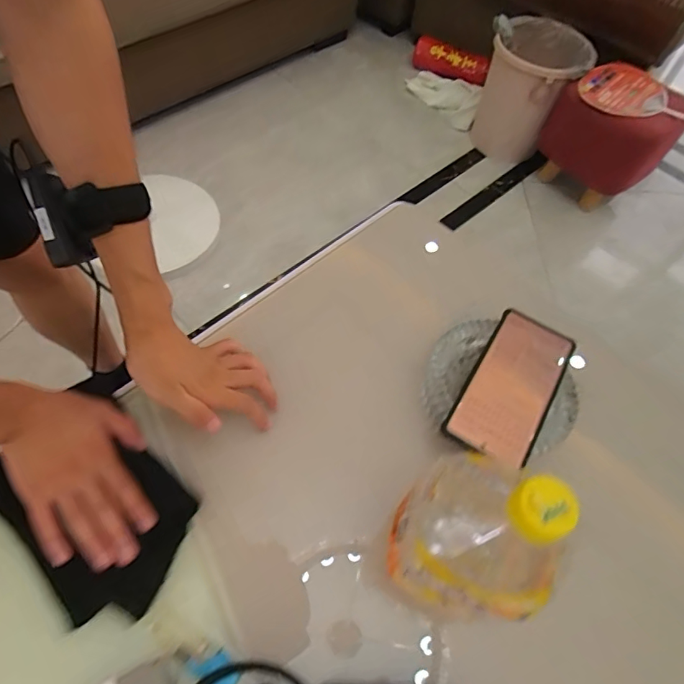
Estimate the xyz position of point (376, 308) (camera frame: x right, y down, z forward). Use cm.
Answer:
(11.5, -11.3, 160.2)

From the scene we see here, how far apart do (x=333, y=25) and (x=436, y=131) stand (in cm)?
47.2

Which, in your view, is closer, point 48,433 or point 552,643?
point 48,433

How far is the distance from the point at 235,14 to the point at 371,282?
3.064 ft

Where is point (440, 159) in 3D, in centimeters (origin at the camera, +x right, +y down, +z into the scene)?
(30.1, -55.5, 146.4)

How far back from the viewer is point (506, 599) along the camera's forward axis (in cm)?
28.2

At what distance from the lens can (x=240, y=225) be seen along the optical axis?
4.177 ft

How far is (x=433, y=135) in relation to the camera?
5.103ft

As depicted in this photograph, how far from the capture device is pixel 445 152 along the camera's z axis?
150.1 centimetres

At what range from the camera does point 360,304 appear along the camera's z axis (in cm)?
162.3

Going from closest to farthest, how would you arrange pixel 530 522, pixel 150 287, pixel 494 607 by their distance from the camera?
pixel 530 522 < pixel 494 607 < pixel 150 287

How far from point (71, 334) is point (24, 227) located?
0.677 feet

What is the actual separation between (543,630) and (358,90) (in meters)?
1.873

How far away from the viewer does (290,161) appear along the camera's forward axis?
1502 mm

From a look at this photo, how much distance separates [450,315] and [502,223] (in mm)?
315

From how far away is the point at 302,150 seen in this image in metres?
1.542

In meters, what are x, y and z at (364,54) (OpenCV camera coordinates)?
(0.083, -1.076, 1.790)

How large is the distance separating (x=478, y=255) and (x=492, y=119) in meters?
0.402

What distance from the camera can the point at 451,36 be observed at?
1.623 m

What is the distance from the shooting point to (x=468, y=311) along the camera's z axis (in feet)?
4.883

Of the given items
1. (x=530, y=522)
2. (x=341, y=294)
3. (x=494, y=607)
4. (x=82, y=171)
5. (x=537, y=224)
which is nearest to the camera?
(x=530, y=522)

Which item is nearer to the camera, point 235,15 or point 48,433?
point 48,433
